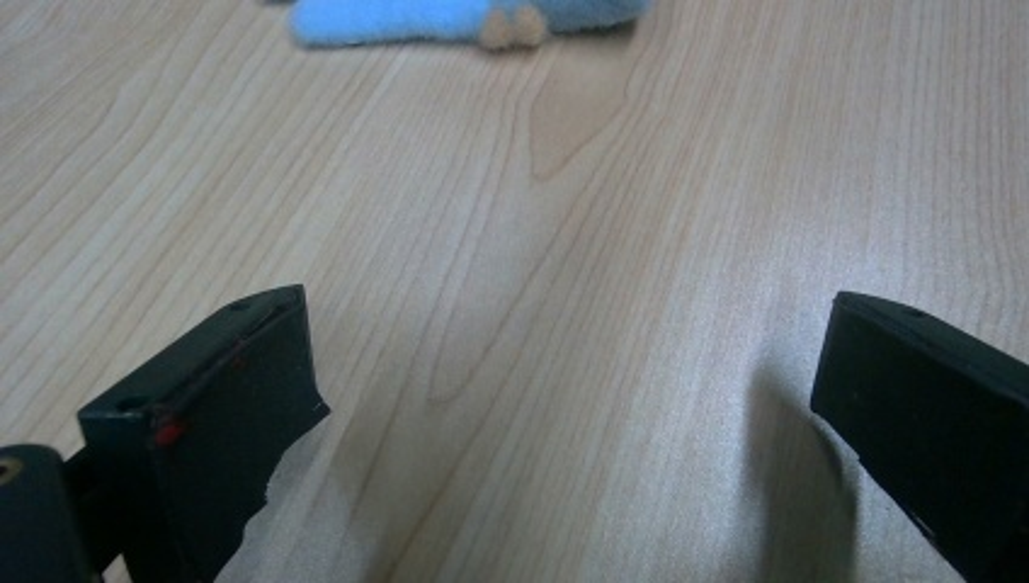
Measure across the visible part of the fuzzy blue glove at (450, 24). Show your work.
True span ≈ 9.3 cm
Edges: (292, 24), (612, 24)
Span in the image = 612 - 292 = 320 px
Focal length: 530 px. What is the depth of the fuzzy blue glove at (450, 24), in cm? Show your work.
Distance = focal length × true span / span in the image = 530 × 9.3 / 320 = 15.4 cm
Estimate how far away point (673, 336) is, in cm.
10.8
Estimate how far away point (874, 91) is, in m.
0.133
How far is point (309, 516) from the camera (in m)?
0.098
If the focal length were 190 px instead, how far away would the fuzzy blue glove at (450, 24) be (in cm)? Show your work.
Distance = focal length × true span / span in the image = 190 × 9.3 / 320 = 5.5 cm
